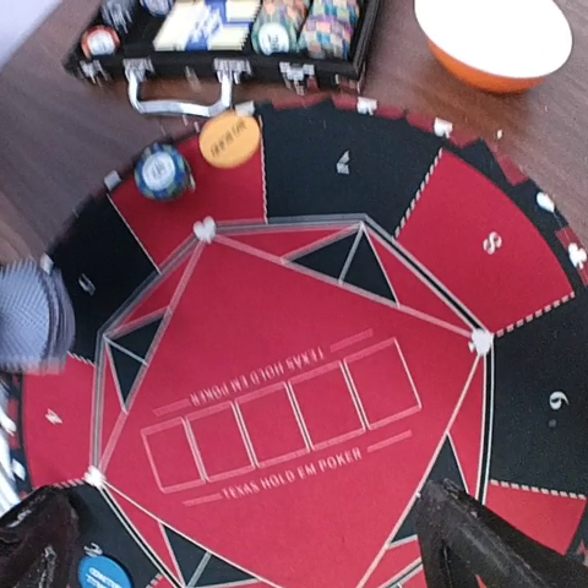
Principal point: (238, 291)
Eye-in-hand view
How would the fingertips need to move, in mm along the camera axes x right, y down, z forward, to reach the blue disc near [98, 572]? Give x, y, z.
[-112, 168, 171]

